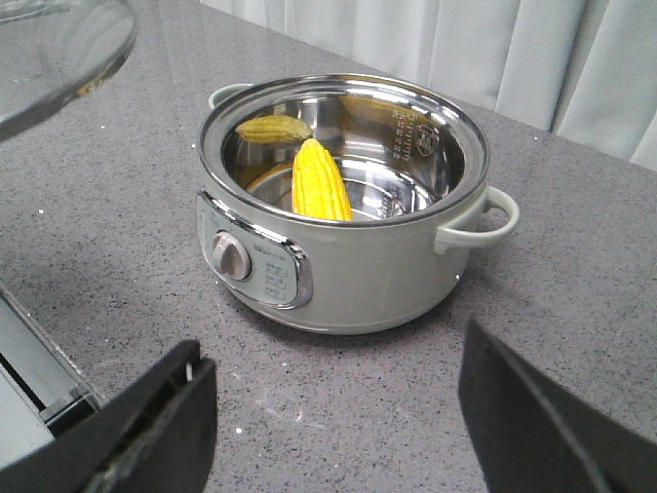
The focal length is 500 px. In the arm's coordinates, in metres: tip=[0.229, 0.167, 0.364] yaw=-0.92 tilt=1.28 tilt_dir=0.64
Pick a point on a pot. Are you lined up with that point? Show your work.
Pot: pixel (409, 153)
Going straight down, the gripper lands: below the image
Gap right in the image ≈ 0.082 m
Gap up in the image ≈ 0.373 m
Image right, in the arm's axes = (cos(yaw), sin(yaw)) = (cos(-0.92), sin(-0.92)) = (0.606, -0.796)
Image up, in the arm's axes = (-sin(yaw), cos(yaw)) = (0.796, 0.606)
Move = gap right × image right + gap up × image up = 0.082 × (0.606, -0.796) + 0.373 × (0.796, 0.606) = (0.347, 0.161) m
Goal = tip + move = (0.229, 0.167) + (0.347, 0.161) = (0.576, 0.328) m
Distance to move = √(0.347² + 0.161²) = 0.383 m
Lined up (within 0.02 m)? 0.383 ≥ 0.02, so no
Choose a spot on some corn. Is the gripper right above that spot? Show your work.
Corn: pixel (320, 195)
Going straight down, the gripper lands: below the image
Gap right in the image ≈ -0.005 m
Gap up in the image ≈ 0.288 m
Image right, in the arm's axes = (cos(yaw), sin(yaw)) = (cos(-0.92), sin(-0.92)) = (0.606, -0.796)
Image up, in the arm's axes = (-sin(yaw), cos(yaw)) = (0.796, 0.606)
Move = gap right × image right + gap up × image up = -0.005 × (0.606, -0.796) + 0.288 × (0.796, 0.606) = (0.226, 0.179) m
Goal = tip + move = (0.229, 0.167) + (0.226, 0.179) = (0.455, 0.346) m
Distance to move = √(0.226² + 0.179²) = 0.288 m
Lined up (within 0.02 m)? 0.288 ≥ 0.02, so no
